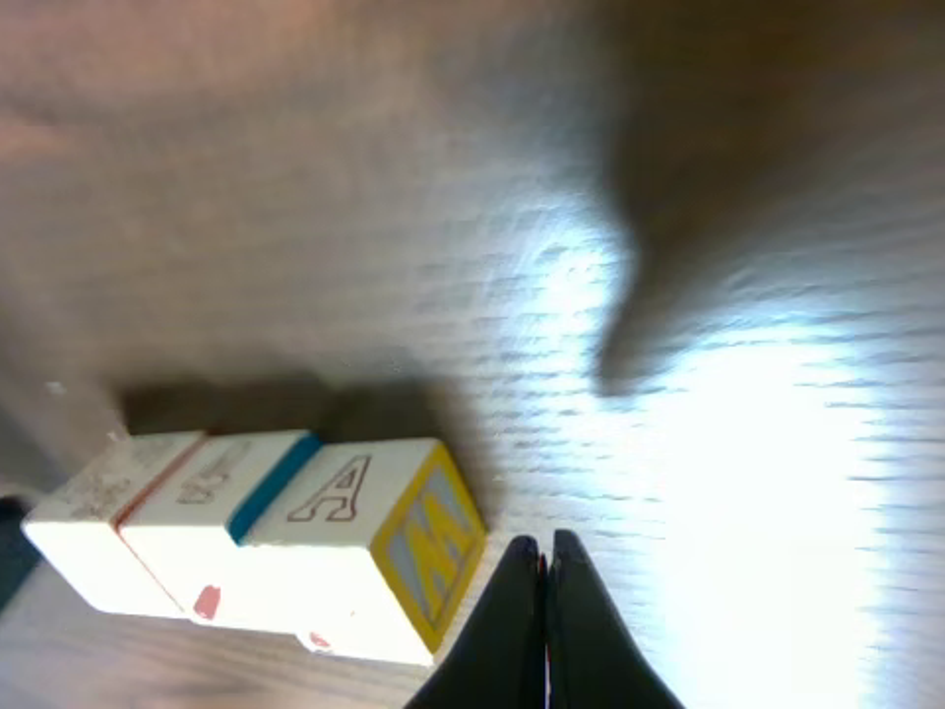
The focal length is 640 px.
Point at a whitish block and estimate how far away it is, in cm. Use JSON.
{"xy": [73, 522], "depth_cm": 12.7}
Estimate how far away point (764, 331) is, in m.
0.092
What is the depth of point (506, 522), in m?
0.132
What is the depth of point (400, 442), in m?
0.126
